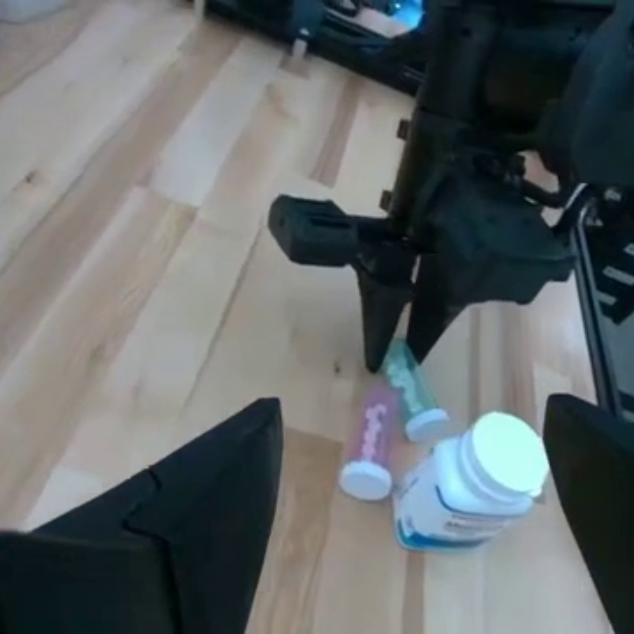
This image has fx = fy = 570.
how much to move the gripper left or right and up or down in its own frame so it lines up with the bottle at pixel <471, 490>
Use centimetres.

Shift 3.9 cm right and 10.3 cm down.

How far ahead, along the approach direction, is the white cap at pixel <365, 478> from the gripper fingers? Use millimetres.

About 155 mm along the axis.

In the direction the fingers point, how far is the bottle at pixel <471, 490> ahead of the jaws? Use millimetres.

Around 118 mm forward.

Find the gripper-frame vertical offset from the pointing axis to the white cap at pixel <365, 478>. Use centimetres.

The gripper should go 12.2 cm down.

